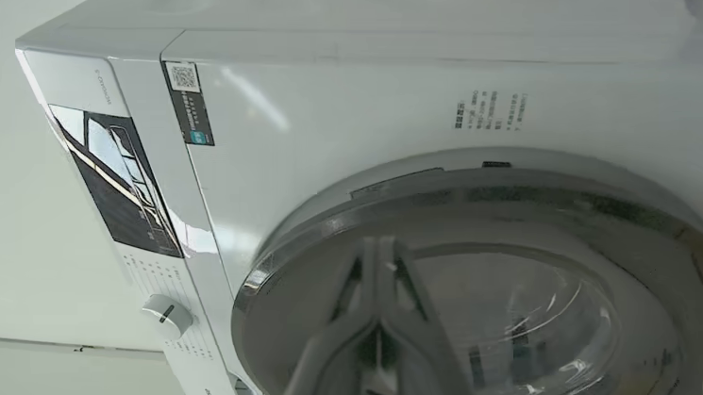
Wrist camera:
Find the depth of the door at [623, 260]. Approximately 0.339 meters.
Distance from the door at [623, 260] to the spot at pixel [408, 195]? Approximately 0.175 meters.
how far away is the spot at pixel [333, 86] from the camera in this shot Approximately 0.323 meters.
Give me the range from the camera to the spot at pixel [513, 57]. Approximately 0.304 meters.
